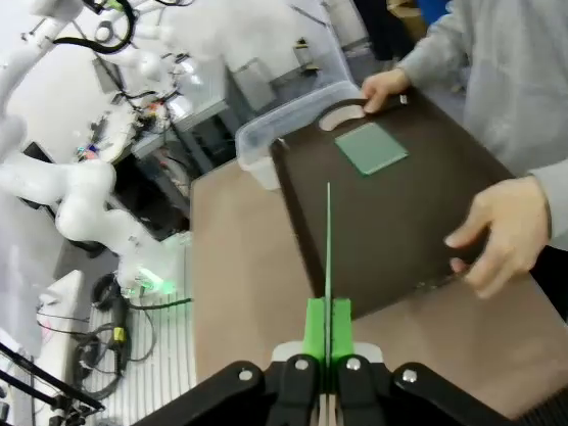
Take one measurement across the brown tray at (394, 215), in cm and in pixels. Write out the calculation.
True size ≈ 29.4 cm
Edge pixels: (294, 231), (500, 165)
Size in pixels = √((500 − 294)² + (231 − 165)²) = 216 px
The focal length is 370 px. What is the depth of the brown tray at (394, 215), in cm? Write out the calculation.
Distance from the camera = focal length × true size ÷ size in pixels = 370 × 29.4 ÷ 216 = 50.4 cm
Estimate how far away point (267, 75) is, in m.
3.264
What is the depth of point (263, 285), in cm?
69.6
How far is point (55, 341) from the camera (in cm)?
96.4
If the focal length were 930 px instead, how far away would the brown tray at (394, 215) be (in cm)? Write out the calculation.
Distance from the camera = focal length × true size ÷ size in pixels = 930 × 29.4 ÷ 216 = 126.6 cm
